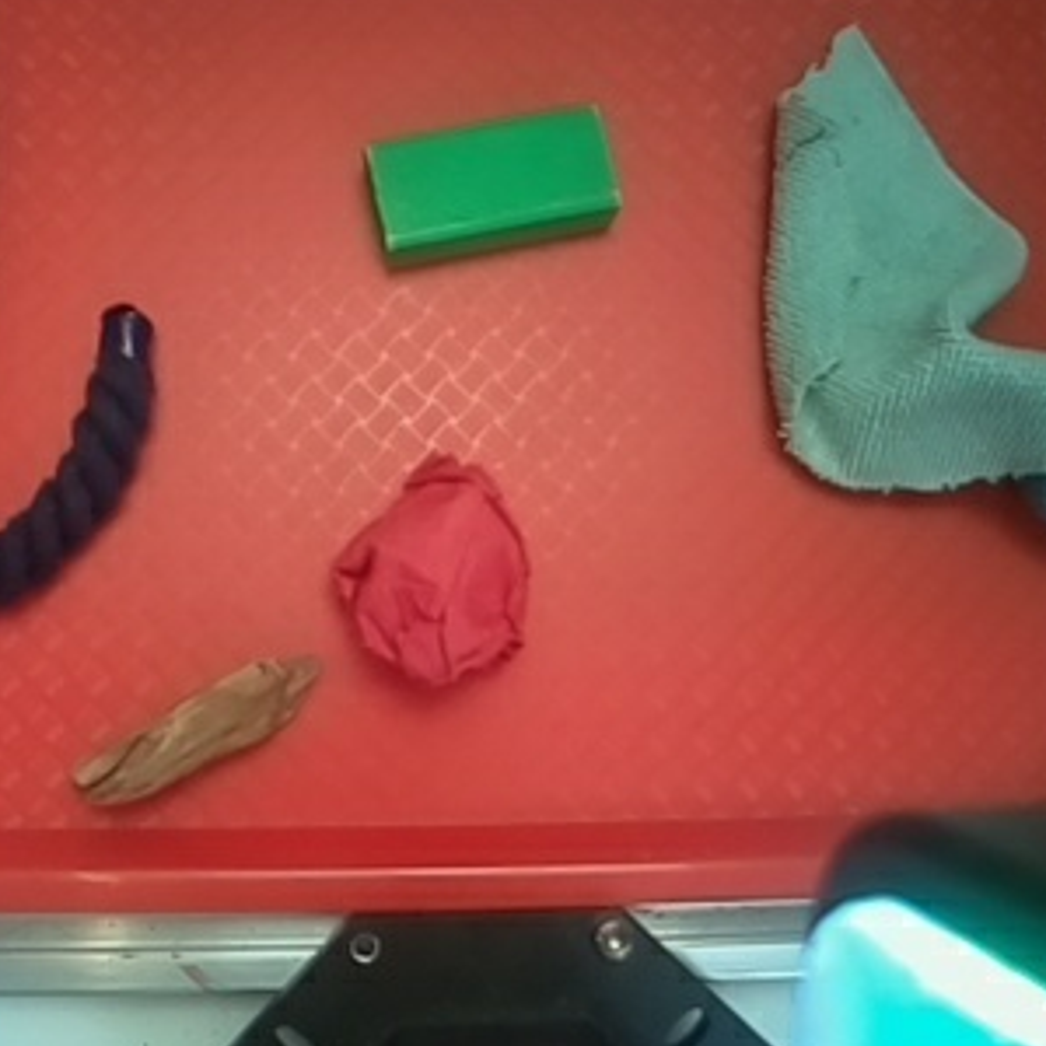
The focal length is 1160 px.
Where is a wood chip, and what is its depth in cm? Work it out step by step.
Pixel: (194, 732)
Opposite edges: (89, 804), (316, 664)
Size in pixels = sqrt((316 - 89)**2 + (804 - 664)**2) = 267 px
Physical size ~ 6.4 cm
Distance from the camera = focal length * physical size / size in pixels = 1160 * 6.4 / 267 = 27.8 cm
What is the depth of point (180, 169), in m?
0.304
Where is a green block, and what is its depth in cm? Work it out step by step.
Pixel: (495, 183)
Opposite edges: (376, 206), (614, 164)
Size in pixels = sqrt((614 - 376)**2 + (206 - 164)**2) = 242 px
Physical size ~ 6.1 cm
Distance from the camera = focal length * physical size / size in pixels = 1160 * 6.1 / 242 = 29.2 cm
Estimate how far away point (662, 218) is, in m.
0.307
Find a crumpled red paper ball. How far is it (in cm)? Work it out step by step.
Pixel: (435, 578)
Opposite edges: (368, 658), (509, 517)
Size in pixels = sqrt((509 - 368)**2 + (658 - 517)**2) = 199 px
Physical size ~ 4.6 cm
Distance from the camera = focal length * physical size / size in pixels = 1160 * 4.6 / 199 = 26.8 cm
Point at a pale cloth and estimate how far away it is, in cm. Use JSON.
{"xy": [890, 299], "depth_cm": 29.0}
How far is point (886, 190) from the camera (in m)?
0.293
